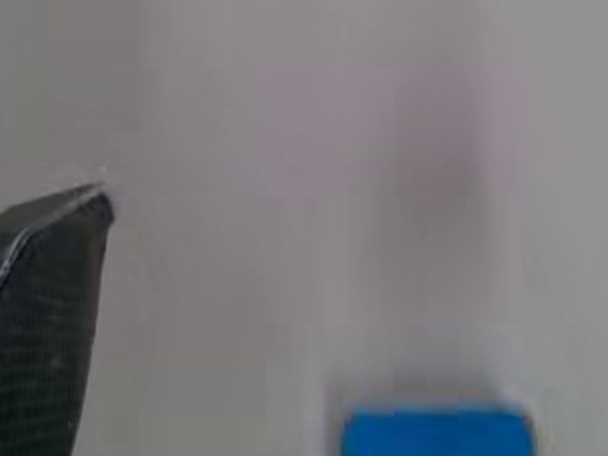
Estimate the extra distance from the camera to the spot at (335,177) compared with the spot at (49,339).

6.6 cm

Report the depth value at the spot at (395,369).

13.7 cm

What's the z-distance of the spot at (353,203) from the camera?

14.2 cm

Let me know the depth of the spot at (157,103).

13.9 cm

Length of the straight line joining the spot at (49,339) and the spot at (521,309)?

9.0 cm

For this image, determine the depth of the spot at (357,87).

14.7 cm

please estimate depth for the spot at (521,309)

14.1 cm

